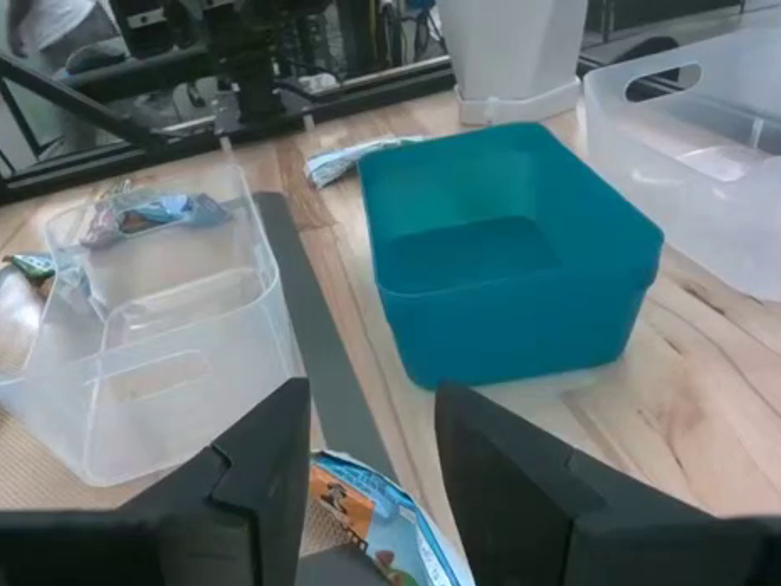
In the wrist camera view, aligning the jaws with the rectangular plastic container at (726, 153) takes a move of 0.284 metres right and 0.020 metres up.
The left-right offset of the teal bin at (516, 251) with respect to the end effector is 0.118 metres right.
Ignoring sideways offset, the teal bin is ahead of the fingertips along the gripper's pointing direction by 0.261 metres.
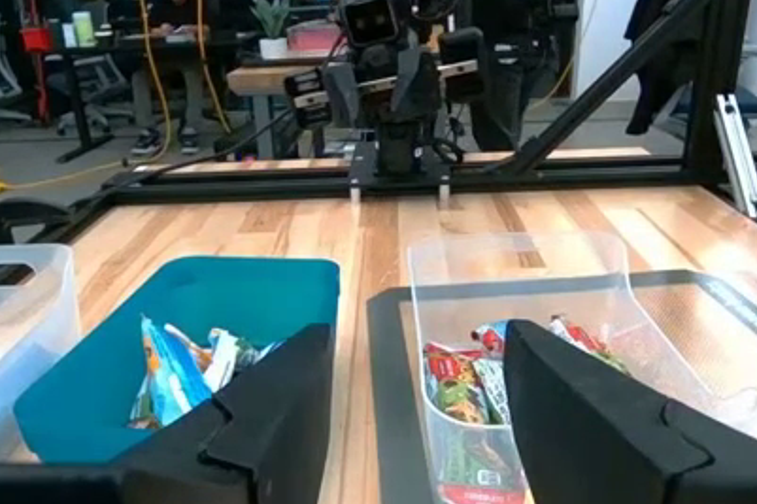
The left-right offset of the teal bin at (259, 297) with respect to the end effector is 0.088 metres left.
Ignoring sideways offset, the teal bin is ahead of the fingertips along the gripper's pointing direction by 0.301 metres.
